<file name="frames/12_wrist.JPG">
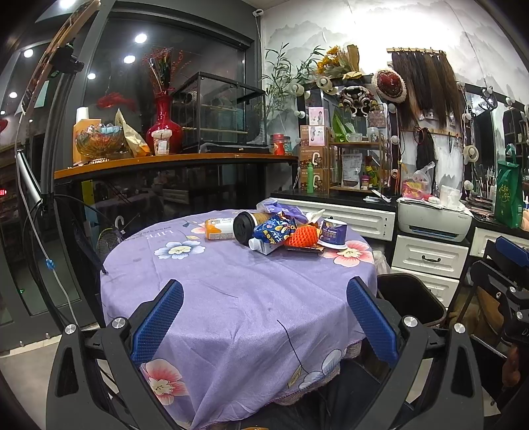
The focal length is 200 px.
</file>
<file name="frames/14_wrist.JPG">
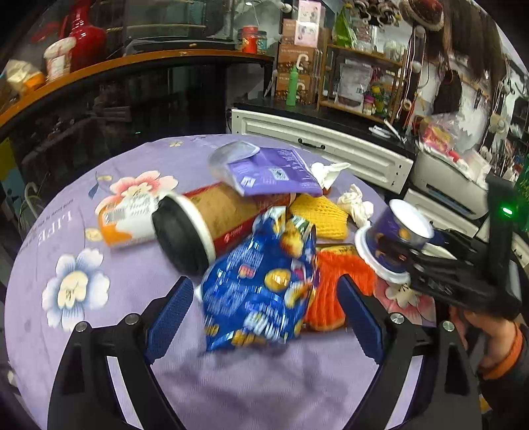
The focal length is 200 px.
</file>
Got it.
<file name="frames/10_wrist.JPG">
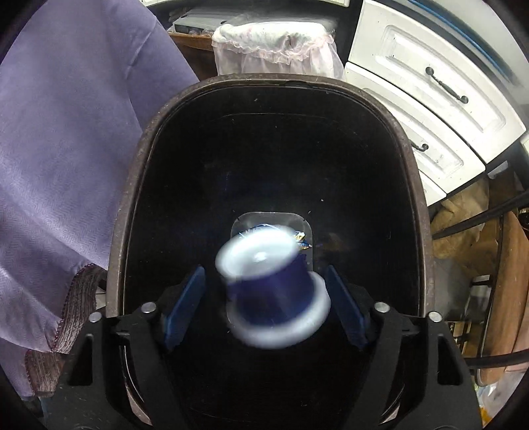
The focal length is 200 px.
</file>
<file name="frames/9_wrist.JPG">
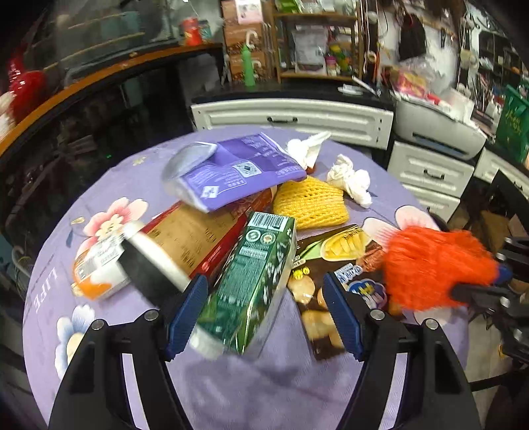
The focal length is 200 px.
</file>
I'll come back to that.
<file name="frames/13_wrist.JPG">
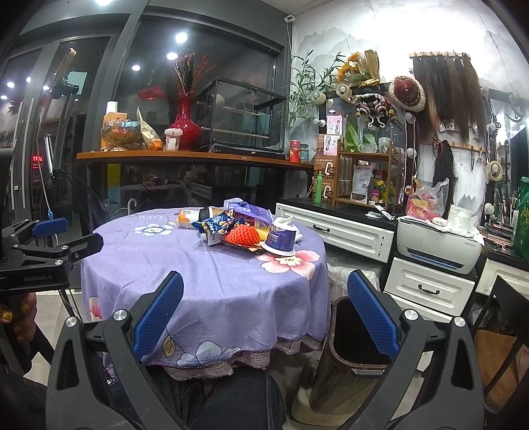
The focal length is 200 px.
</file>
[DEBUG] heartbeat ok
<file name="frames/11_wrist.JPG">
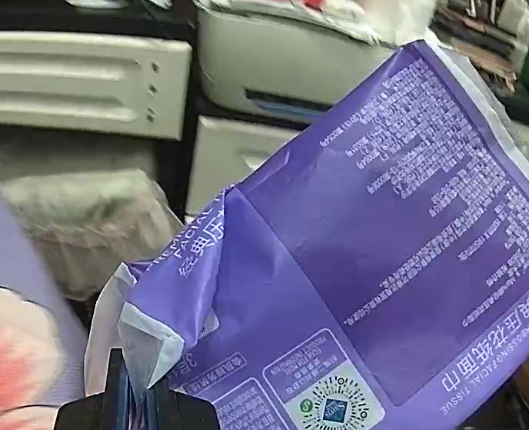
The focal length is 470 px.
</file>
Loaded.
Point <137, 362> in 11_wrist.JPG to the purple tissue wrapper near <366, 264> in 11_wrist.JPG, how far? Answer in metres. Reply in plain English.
The straight-line distance between point <137, 362> in 11_wrist.JPG and the purple tissue wrapper near <366, 264> in 11_wrist.JPG is 0.067 meters.

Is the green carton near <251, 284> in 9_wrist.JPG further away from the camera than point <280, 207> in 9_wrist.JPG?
no

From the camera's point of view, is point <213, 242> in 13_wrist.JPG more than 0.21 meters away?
yes

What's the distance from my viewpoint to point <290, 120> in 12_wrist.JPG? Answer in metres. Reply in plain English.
Point <290, 120> in 12_wrist.JPG sits 1.521 meters from the camera.

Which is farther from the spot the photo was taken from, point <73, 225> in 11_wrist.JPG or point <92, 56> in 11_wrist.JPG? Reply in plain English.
As for point <73, 225> in 11_wrist.JPG and point <92, 56> in 11_wrist.JPG, the farther away is point <73, 225> in 11_wrist.JPG.

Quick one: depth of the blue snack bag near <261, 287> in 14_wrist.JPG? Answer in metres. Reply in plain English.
In camera coordinates, the blue snack bag near <261, 287> in 14_wrist.JPG has a depth of 0.136 meters.

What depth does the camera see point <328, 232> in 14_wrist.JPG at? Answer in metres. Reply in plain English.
Looking through the camera, point <328, 232> in 14_wrist.JPG is about 0.258 meters away.

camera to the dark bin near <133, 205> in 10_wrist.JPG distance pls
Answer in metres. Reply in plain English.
Seen from the camera, the dark bin near <133, 205> in 10_wrist.JPG lies at a depth of 0.120 meters.

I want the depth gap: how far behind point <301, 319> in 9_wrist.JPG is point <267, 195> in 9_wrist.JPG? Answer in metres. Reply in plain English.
Point <267, 195> in 9_wrist.JPG sits deeper in the scene than point <301, 319> in 9_wrist.JPG, by 0.061 meters.

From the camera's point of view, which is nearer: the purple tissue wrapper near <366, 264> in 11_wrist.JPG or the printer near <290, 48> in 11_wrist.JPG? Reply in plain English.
Between the purple tissue wrapper near <366, 264> in 11_wrist.JPG and the printer near <290, 48> in 11_wrist.JPG, the one closer to the camera is the purple tissue wrapper.

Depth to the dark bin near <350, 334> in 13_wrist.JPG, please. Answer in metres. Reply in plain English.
Looking through the camera, the dark bin near <350, 334> in 13_wrist.JPG is about 0.578 meters away.

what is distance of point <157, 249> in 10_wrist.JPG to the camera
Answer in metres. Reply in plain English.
Relative to the camera, point <157, 249> in 10_wrist.JPG sits at a depth of 0.151 meters.

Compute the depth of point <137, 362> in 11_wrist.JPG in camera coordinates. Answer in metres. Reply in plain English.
Seen from the camera, point <137, 362> in 11_wrist.JPG lies at a depth of 0.104 meters.

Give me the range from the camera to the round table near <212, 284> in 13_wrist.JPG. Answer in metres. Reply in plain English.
The round table near <212, 284> in 13_wrist.JPG appears at a camera distance of 0.331 meters.

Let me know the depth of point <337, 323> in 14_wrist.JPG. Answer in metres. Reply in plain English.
The z-distance from the camera to point <337, 323> in 14_wrist.JPG is 0.150 meters.

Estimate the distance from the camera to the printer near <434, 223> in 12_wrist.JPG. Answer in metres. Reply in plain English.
Relative to the camera, the printer near <434, 223> in 12_wrist.JPG sits at a depth of 0.690 meters.

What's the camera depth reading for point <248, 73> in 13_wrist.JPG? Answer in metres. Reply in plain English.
The depth of point <248, 73> in 13_wrist.JPG is 1.638 meters.

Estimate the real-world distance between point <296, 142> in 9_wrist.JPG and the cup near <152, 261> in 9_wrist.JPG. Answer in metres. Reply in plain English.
Going straight from point <296, 142> in 9_wrist.JPG to the cup near <152, 261> in 9_wrist.JPG covers 0.238 meters.

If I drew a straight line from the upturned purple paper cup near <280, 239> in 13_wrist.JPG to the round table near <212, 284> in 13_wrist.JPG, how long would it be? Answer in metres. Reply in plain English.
The direct distance between the upturned purple paper cup near <280, 239> in 13_wrist.JPG and the round table near <212, 284> in 13_wrist.JPG works out to 0.205 meters.

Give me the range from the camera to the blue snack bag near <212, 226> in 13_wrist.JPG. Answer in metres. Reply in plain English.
The blue snack bag near <212, 226> in 13_wrist.JPG appears at a camera distance of 0.475 meters.

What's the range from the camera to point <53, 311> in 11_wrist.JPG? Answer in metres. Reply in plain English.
From where the picture was taken, point <53, 311> in 11_wrist.JPG is about 0.203 meters away.

